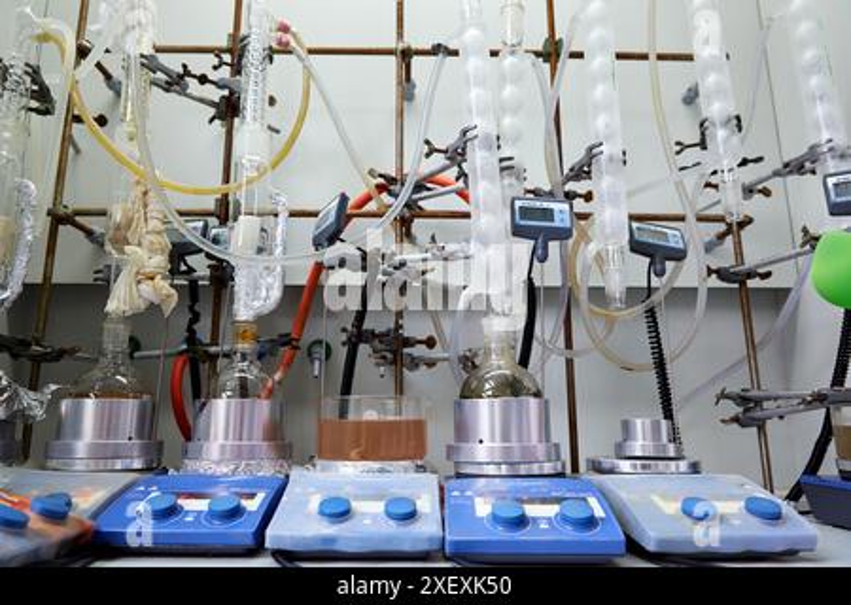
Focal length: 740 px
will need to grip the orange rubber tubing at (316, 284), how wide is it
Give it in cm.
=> 1.5 cm
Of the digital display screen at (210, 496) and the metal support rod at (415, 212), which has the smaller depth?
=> the digital display screen
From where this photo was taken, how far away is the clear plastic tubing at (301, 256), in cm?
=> 80.8 cm
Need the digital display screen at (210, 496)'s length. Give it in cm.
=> 7.0 cm
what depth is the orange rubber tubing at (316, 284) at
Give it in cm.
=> 101.8 cm
